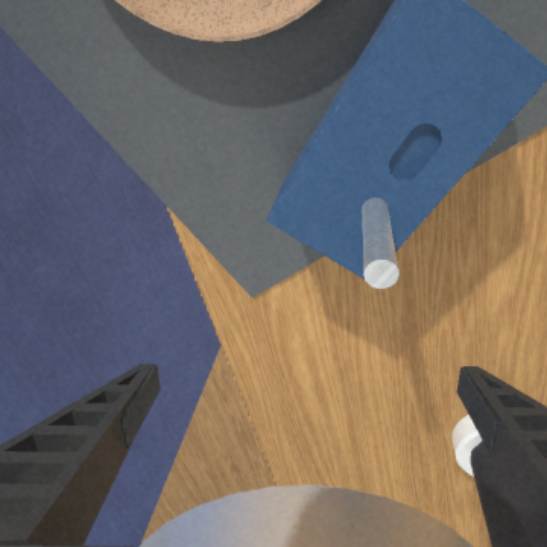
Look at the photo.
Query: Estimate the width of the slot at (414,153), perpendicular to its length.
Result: 17 millimeters.
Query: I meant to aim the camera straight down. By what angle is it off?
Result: 34°.
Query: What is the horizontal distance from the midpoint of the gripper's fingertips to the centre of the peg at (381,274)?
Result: 32 millimeters.
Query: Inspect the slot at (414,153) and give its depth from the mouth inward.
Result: 4 millimeters.
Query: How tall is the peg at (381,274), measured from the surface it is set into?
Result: 67 millimeters.
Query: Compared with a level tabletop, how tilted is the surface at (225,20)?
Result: 37°.
